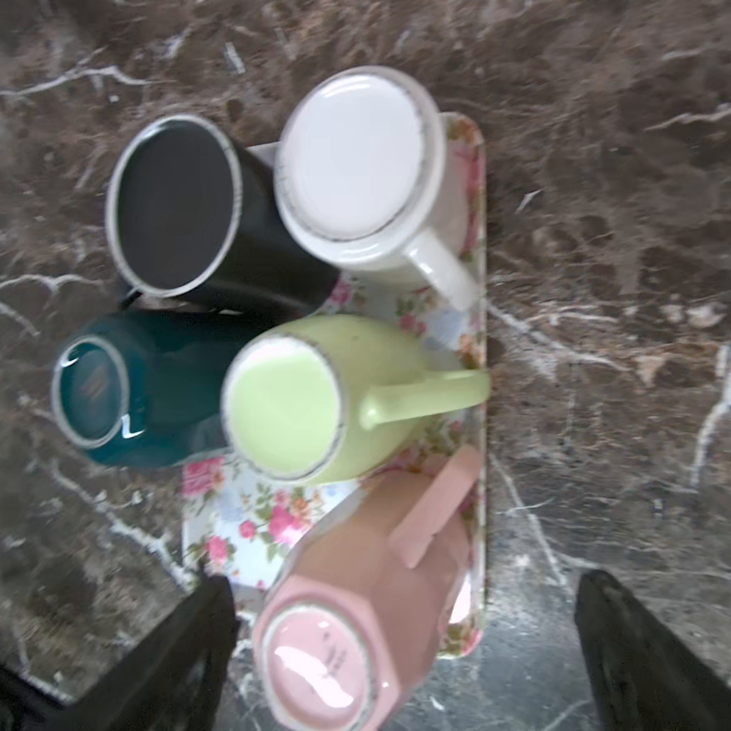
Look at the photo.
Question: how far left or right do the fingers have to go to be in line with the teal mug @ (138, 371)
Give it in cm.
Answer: left 11.7

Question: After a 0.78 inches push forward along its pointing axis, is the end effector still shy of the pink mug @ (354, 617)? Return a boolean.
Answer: True

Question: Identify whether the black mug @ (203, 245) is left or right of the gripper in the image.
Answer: left

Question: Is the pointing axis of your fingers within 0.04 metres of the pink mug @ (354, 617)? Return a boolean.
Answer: False

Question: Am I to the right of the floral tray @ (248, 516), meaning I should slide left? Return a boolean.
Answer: True

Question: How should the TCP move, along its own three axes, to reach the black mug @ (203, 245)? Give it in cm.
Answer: left 9.3 / up 5.0 / forward 12.3

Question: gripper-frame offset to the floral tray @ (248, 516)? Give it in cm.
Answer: left 11.5 / down 13.4 / forward 15.3

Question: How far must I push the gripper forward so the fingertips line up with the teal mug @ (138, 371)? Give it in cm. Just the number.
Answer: 9.2

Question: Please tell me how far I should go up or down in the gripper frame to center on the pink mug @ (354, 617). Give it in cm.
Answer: down 5.5

